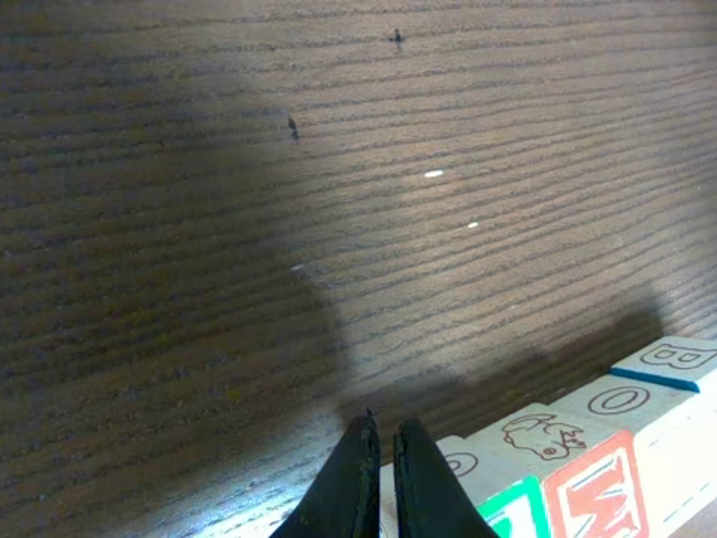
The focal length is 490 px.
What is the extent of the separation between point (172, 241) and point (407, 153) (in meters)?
0.061

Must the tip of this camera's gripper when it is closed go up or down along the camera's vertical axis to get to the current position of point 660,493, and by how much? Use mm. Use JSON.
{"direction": "down", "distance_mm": 23}

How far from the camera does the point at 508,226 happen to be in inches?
5.46

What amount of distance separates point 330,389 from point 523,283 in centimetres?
6.5

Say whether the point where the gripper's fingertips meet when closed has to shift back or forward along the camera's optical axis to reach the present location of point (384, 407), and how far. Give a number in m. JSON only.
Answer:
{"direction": "forward", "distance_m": 0.026}

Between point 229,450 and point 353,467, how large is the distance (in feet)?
0.147

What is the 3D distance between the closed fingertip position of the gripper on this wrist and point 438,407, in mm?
37

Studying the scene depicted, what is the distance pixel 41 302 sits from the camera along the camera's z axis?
93 millimetres

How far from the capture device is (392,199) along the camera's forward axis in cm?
12.4

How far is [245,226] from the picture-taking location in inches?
4.28

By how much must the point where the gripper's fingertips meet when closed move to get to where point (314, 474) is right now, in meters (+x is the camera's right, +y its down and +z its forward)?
(-0.015, 0.014, 0.018)

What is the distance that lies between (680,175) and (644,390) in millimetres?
88

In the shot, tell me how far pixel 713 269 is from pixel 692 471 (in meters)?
0.092

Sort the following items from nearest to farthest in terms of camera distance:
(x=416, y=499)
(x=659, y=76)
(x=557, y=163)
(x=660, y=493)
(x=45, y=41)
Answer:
(x=416, y=499) → (x=45, y=41) → (x=660, y=493) → (x=557, y=163) → (x=659, y=76)

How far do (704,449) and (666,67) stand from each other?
0.437 ft

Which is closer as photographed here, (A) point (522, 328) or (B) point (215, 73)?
(B) point (215, 73)

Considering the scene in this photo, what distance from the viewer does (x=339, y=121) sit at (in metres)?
0.118

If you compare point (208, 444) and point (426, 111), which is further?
point (426, 111)

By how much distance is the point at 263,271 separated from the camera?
110 millimetres

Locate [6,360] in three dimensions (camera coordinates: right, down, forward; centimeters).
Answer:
(-6.4, 1.7, 9.1)

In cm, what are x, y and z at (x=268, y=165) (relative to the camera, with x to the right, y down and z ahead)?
(-2.0, -2.3, 11.1)

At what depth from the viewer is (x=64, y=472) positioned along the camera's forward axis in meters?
0.094

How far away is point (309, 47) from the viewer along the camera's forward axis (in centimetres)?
11.6

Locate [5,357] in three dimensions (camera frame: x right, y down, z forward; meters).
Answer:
(-0.064, 0.016, 0.091)

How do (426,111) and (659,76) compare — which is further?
(659,76)

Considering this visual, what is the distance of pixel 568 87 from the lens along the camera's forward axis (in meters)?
0.150

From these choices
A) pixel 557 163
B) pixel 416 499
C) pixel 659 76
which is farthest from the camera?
pixel 659 76
